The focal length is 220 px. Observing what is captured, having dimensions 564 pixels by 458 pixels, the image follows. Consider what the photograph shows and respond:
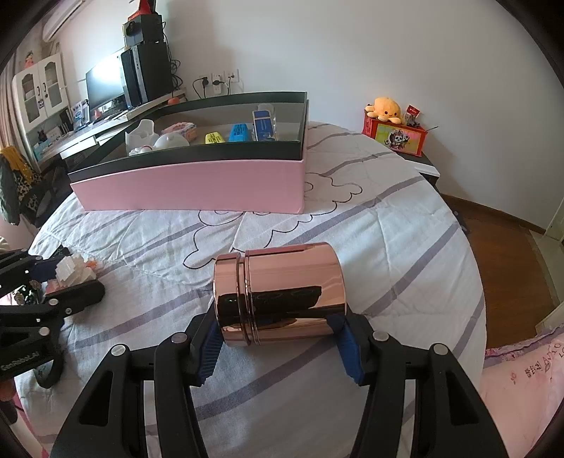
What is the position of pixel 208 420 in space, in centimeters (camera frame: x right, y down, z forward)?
(-3.2, 8.3, 7.1)

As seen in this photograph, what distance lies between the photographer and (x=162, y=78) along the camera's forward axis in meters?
0.838

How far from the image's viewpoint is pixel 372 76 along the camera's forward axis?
0.830 meters

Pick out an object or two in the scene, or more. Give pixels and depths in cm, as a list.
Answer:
- orange plush toy (385, 109): 80.7 cm
- rose-gold metal tin (278, 295): 8.3 cm

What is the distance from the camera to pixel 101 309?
111 millimetres

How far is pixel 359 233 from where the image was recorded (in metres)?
0.146

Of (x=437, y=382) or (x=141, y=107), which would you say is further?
(x=141, y=107)

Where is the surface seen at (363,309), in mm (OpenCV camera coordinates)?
(47, 37, 108)

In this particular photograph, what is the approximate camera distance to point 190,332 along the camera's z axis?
7.8 cm

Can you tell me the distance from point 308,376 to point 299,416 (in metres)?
0.020

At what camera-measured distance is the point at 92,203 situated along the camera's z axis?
18.5 cm

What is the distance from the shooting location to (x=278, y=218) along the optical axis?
16.2 cm

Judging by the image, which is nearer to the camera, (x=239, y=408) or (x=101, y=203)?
(x=239, y=408)

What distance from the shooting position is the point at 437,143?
99.0 cm

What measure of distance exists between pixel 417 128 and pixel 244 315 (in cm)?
119.5

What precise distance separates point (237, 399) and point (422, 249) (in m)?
0.150

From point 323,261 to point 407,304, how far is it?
6.6cm

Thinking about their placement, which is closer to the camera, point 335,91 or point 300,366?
point 300,366
